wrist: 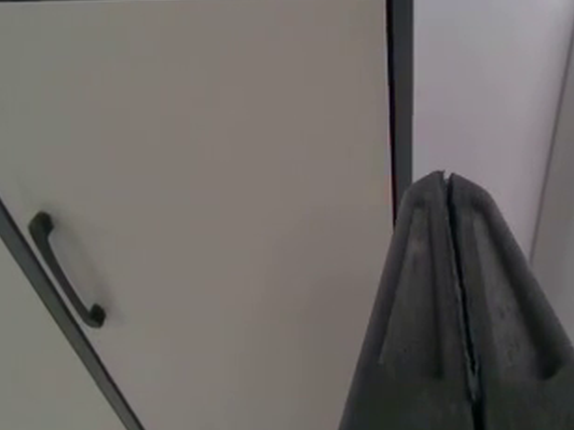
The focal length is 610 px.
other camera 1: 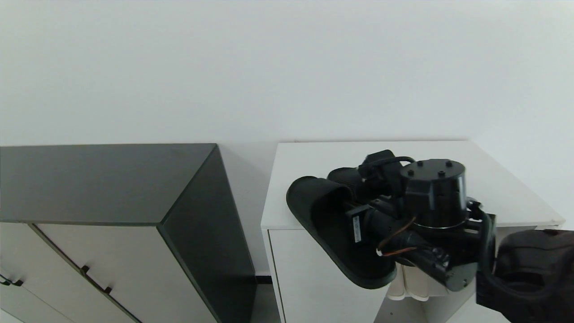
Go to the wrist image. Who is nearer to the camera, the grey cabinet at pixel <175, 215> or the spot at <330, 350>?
The grey cabinet at pixel <175, 215>.

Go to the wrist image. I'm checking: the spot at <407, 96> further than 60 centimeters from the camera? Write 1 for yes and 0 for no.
0

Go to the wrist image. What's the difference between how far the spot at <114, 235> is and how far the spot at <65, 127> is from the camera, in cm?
Around 6.0 centimeters.

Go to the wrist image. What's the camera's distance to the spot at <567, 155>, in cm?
Around 65.2 centimeters.

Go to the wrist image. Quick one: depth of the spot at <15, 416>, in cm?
Around 65.5 centimeters.

